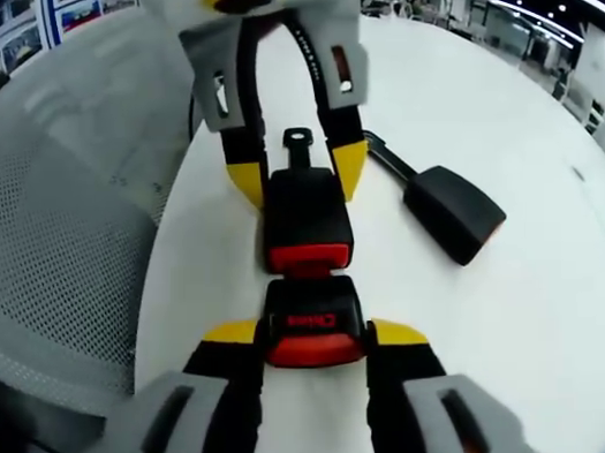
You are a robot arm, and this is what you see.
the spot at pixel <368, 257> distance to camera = 6.2 inches
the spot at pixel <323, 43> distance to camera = 3.8 inches
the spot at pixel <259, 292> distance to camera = 5.8 inches
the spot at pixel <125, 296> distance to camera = 5.7 inches
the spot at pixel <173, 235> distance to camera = 6.7 inches
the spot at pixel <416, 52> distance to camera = 18.7 inches
